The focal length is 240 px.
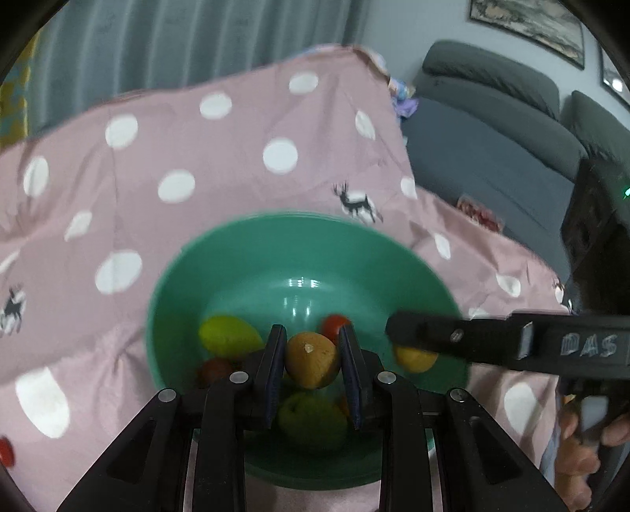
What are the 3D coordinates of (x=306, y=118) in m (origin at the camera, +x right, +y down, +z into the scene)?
(-0.013, -0.302, 0.424)

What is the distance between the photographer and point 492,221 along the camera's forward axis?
1.368 ft

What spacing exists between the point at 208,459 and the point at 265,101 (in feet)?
1.79

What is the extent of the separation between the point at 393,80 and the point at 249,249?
2.227ft

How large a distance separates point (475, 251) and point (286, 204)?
40.8 centimetres

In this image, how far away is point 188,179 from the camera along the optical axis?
14.32 inches

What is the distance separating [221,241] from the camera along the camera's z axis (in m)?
0.18

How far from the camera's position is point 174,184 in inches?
13.81

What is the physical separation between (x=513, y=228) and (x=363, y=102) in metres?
0.44

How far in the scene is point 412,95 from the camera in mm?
645

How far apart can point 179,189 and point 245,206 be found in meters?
0.13

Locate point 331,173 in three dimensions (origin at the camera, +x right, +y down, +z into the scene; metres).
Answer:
(0.035, -0.184, 0.443)

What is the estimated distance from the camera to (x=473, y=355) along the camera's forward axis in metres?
0.07

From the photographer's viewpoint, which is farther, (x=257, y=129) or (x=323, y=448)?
(x=257, y=129)

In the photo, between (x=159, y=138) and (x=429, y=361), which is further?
(x=159, y=138)

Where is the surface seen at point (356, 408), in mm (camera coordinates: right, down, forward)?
(14, 46, 70)

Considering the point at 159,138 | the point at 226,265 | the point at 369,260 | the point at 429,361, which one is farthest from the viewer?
the point at 159,138

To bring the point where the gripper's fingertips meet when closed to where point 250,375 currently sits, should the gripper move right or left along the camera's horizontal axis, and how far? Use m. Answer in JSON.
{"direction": "left", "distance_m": 0.023}

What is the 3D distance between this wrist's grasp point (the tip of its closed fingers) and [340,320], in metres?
0.07

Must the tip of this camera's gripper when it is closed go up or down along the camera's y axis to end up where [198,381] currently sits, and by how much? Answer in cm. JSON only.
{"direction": "down", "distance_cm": 4.1}

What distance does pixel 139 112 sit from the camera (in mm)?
303

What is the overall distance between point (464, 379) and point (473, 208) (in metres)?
0.46

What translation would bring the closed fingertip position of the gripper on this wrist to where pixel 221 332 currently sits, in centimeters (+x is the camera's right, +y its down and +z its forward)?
(-6.6, 1.1, 3.1)

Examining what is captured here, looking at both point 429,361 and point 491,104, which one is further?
point 491,104

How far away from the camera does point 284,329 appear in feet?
0.38

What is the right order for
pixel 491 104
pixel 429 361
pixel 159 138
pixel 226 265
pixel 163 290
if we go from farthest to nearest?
pixel 491 104, pixel 159 138, pixel 226 265, pixel 163 290, pixel 429 361

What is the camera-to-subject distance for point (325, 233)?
223 millimetres
